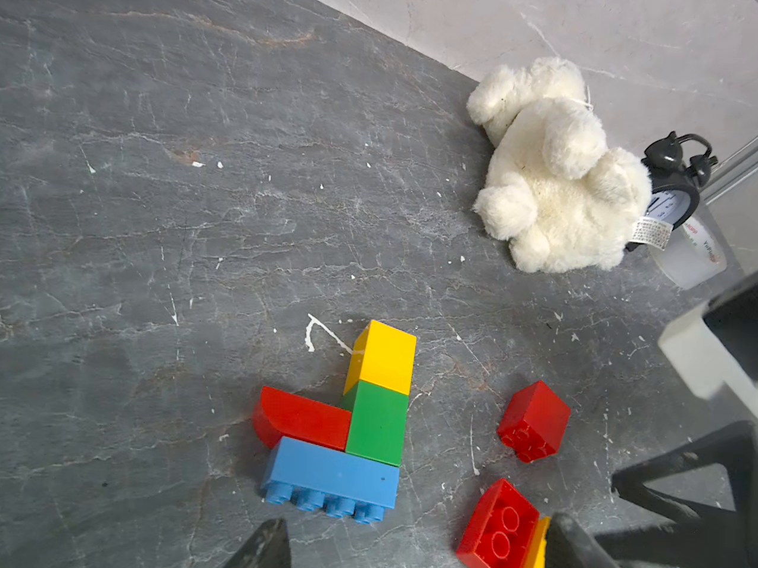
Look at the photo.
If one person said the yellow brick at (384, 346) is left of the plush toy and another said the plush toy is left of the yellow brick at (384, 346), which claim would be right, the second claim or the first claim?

The first claim.

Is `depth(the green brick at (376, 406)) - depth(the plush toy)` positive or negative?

Negative.

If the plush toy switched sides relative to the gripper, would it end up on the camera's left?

Yes.

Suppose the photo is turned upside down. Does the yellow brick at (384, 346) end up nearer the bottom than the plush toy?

No.

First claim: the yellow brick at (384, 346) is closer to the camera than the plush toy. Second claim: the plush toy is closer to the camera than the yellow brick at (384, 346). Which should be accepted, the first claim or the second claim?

The first claim.

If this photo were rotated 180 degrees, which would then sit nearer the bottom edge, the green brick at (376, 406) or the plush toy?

The plush toy.

